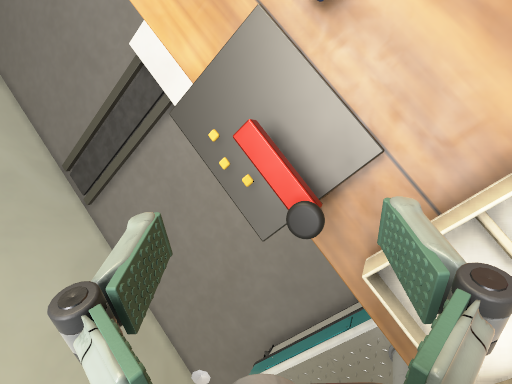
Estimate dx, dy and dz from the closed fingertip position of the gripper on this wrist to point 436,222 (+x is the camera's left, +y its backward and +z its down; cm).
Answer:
(-12.8, -8.7, 0.7)

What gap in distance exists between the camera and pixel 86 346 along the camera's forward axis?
8.5 centimetres

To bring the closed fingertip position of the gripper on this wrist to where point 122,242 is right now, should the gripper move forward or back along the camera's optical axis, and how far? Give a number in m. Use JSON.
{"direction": "back", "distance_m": 0.020}

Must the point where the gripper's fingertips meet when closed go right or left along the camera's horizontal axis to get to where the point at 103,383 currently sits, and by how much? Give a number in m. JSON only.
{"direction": "left", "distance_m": 0.046}

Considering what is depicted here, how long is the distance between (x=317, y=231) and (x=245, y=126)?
9.9cm

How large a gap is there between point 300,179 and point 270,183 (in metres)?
0.02

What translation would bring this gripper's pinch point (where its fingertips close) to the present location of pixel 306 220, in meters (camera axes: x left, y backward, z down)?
(-0.029, -0.075, 0.005)

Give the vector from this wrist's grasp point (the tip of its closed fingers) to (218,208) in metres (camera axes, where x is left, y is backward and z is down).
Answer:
(0.160, -1.076, 0.052)

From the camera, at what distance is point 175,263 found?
135.1 cm

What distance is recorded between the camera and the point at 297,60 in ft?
0.83

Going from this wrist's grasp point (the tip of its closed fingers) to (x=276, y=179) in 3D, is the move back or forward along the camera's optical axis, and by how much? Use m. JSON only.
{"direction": "forward", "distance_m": 0.097}

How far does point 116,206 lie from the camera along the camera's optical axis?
1.46 metres

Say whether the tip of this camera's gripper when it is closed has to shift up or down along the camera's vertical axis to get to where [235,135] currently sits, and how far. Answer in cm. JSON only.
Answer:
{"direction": "up", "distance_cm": 6.2}

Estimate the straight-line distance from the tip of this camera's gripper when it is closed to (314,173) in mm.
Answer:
138

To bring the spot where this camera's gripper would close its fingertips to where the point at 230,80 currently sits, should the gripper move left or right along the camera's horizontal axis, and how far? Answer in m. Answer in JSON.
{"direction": "left", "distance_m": 0.031}

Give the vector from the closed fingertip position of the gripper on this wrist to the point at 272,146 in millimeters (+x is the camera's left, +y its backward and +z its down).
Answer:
(-6, -97, -51)

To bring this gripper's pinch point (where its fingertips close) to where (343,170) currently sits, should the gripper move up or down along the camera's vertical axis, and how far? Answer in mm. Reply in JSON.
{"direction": "up", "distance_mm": 34}

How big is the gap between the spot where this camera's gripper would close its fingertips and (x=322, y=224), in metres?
0.08

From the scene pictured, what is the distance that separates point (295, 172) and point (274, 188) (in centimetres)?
2.1

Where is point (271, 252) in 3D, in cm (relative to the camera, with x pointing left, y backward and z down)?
(-6.0, -114.1, 23.3)
